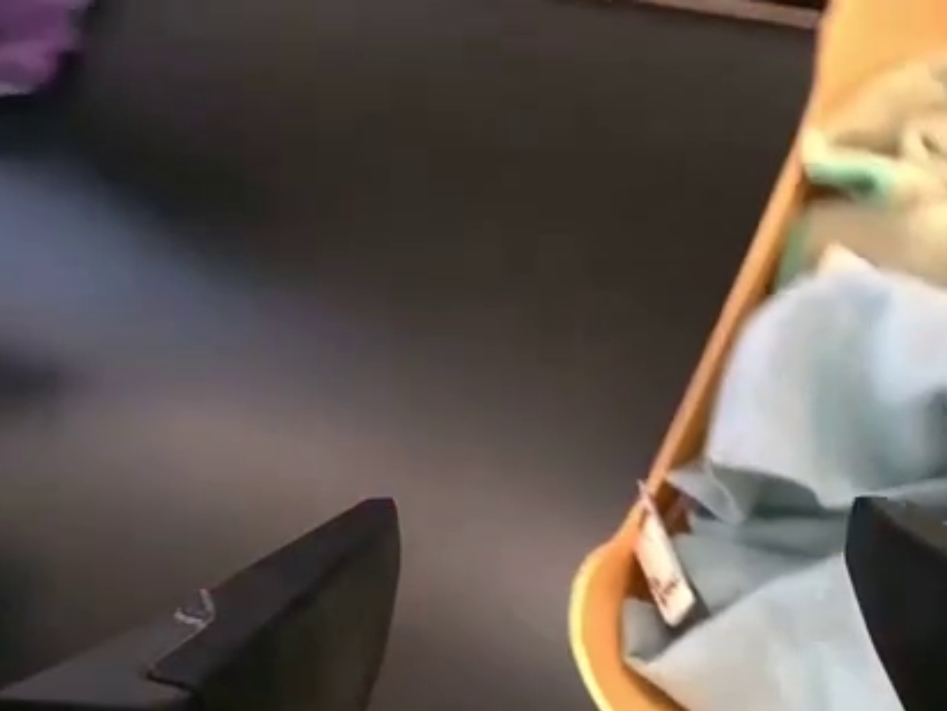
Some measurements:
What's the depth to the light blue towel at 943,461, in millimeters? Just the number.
230
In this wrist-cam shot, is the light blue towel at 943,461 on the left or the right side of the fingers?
right
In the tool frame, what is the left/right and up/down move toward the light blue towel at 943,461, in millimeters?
104 to the right, 38 down
